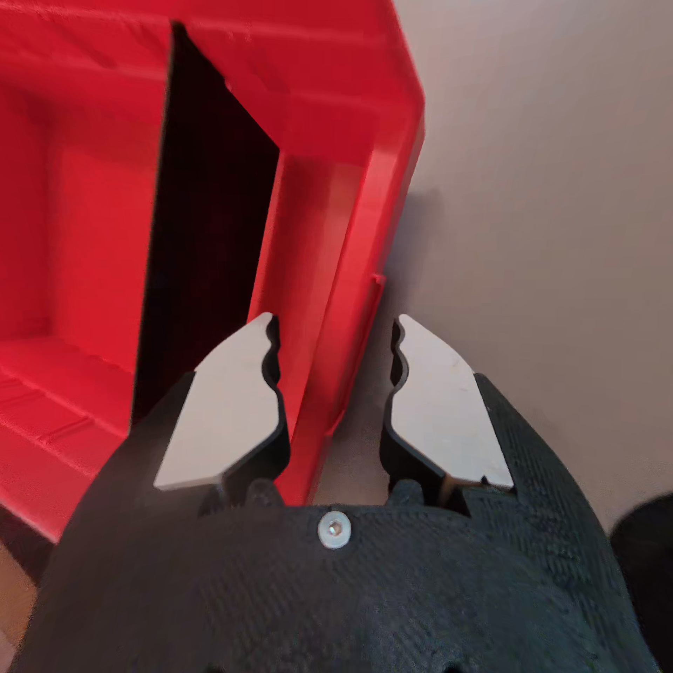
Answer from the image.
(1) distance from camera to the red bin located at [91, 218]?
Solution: 21.8 centimetres.
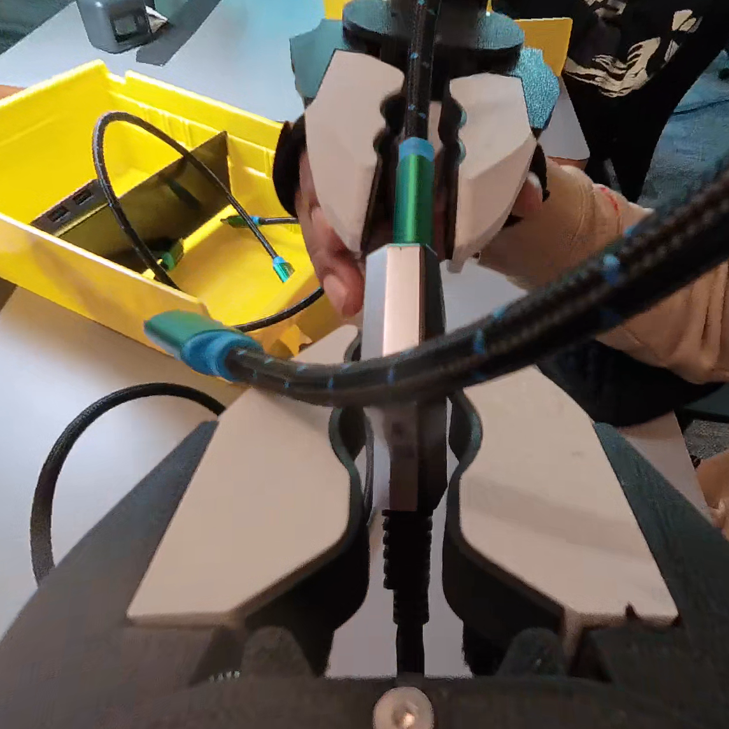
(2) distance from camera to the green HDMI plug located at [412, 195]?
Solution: 12.3 centimetres.
